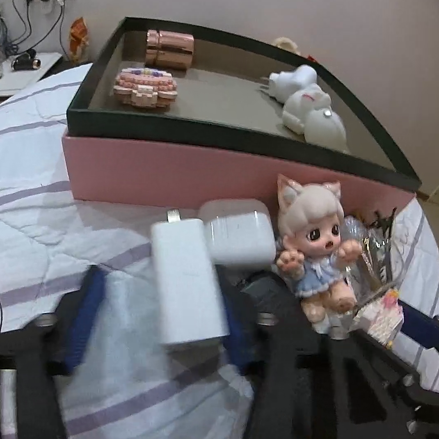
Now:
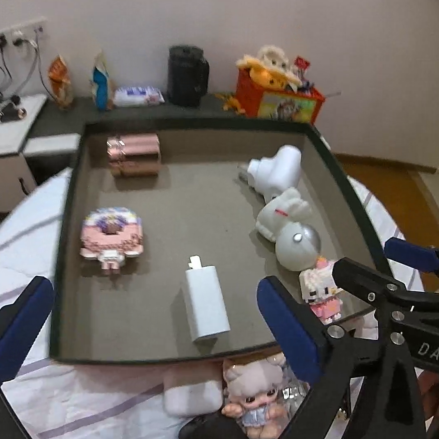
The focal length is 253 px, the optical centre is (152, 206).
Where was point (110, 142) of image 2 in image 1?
[150, 32]
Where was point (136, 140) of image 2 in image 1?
[173, 35]
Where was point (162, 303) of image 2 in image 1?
hidden
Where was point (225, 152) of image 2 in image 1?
[247, 71]
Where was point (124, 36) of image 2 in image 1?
[148, 9]
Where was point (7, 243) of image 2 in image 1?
[25, 97]
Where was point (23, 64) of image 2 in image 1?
[45, 21]
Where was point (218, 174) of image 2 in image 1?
[241, 84]
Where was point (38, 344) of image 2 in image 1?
[36, 171]
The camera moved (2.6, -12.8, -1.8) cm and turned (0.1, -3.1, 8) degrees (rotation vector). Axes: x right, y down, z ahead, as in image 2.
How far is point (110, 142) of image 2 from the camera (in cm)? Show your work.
In image 1: (150, 32)
Lens distortion: too large to triangulate
Depth ~ 25.2 cm
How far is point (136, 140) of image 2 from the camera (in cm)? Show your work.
In image 1: (173, 35)
Lens distortion: too large to triangulate
Depth ~ 25.4 cm
